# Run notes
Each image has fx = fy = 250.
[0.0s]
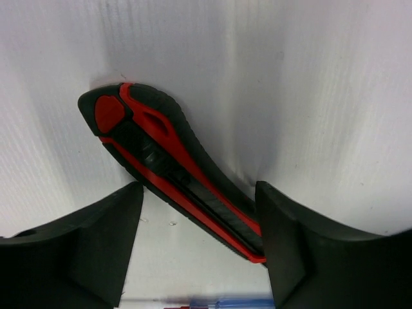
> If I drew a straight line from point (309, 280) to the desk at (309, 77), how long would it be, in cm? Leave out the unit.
10
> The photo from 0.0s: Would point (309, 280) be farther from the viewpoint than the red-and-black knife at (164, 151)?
no
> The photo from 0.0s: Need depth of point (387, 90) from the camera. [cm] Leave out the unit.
13
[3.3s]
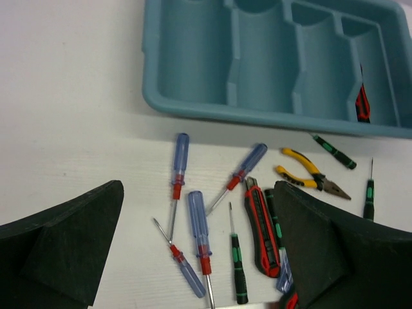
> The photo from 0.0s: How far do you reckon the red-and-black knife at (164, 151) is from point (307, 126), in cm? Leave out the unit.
8
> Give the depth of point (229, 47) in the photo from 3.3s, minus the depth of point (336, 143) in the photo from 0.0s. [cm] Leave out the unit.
25
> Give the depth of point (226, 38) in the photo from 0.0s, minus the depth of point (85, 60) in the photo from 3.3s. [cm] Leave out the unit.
-27
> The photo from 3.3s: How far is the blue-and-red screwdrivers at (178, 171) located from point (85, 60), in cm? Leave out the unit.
22
